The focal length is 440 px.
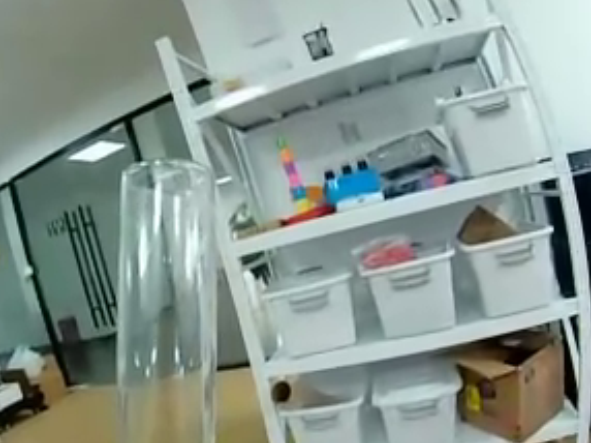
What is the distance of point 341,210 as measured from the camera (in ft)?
4.444

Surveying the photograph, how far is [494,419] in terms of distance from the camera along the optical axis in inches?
49.59

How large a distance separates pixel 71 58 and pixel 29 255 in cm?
203.5

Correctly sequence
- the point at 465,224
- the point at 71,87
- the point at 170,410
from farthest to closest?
the point at 71,87 > the point at 465,224 > the point at 170,410

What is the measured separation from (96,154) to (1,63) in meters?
1.235

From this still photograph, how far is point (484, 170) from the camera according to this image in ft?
3.997

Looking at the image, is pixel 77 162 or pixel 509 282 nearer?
pixel 509 282

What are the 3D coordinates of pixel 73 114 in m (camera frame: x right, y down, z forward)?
(-1.961, -1.058, 3.588)

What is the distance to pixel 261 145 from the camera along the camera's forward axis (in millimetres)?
1856

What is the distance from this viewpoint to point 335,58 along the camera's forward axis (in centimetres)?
135.3

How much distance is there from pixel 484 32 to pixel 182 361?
148.9 cm

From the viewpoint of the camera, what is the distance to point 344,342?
53.49 inches

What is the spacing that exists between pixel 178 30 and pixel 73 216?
6.282 feet

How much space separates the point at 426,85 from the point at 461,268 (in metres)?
0.749

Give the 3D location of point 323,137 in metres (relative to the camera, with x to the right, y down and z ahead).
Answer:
(0.126, -0.350, 1.817)

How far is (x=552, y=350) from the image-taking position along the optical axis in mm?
1236

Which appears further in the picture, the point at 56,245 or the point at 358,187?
the point at 56,245

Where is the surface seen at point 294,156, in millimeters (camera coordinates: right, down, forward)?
(2, -273, 1836)

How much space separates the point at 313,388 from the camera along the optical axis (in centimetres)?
151.2

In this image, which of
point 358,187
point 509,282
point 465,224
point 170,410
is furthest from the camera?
point 465,224

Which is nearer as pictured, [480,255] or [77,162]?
[480,255]

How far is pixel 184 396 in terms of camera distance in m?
0.088

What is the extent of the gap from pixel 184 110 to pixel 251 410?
1777mm
